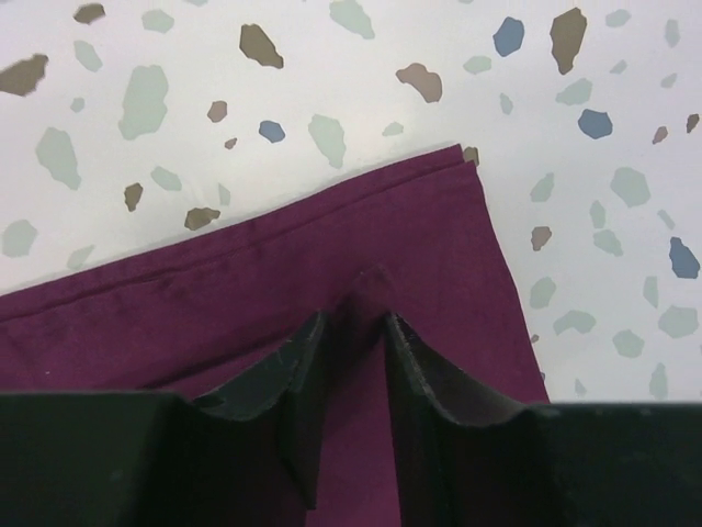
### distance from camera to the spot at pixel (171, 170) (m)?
0.157

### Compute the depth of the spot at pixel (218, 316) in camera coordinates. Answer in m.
0.161

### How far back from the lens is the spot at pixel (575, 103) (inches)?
7.0

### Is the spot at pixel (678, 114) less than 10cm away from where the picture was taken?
no

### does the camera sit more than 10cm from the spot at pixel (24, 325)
yes

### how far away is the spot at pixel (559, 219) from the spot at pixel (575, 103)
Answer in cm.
4.8

